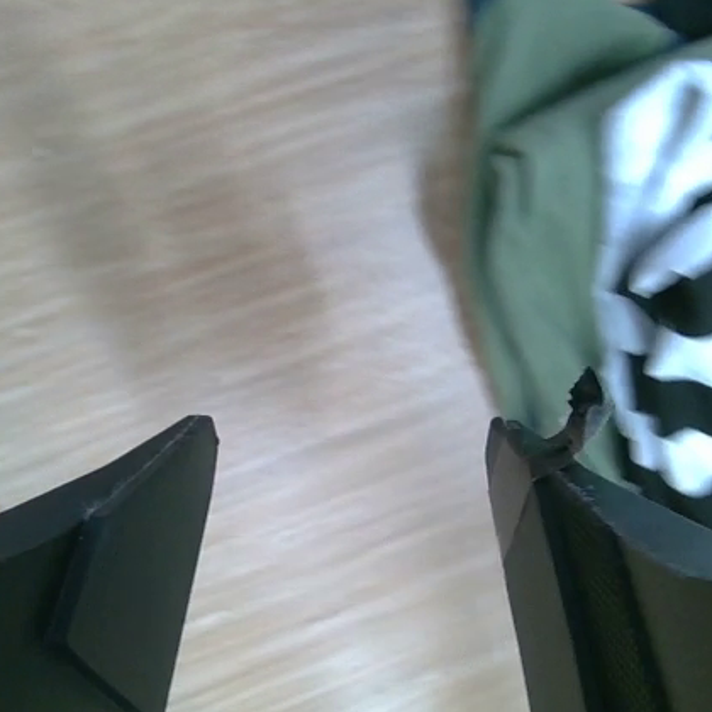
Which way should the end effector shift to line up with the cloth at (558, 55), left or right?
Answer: Right
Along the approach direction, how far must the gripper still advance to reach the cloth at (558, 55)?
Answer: 11.6 cm
